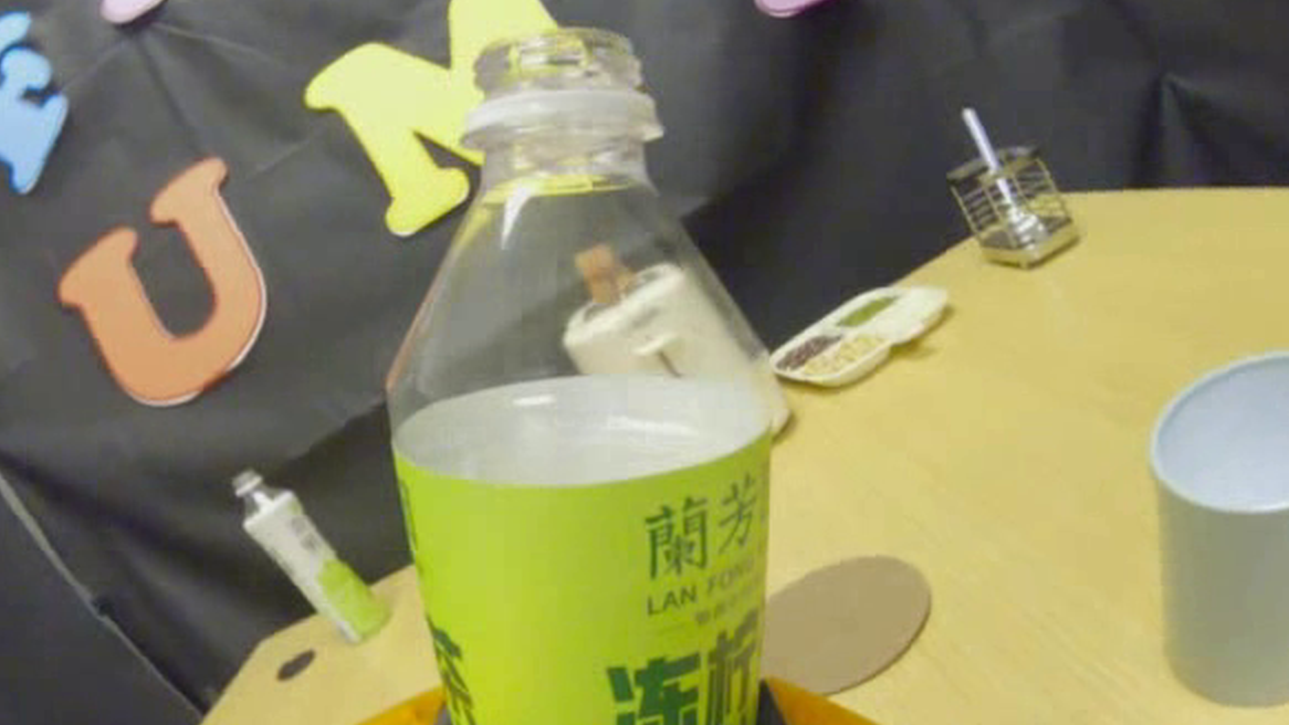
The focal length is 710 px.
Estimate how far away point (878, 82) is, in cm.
73.5
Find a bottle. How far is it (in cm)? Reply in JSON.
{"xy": [578, 449], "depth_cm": 9.7}
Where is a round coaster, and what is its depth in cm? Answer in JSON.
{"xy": [843, 615], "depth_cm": 32.4}
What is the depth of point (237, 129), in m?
0.737
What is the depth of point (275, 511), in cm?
58.1
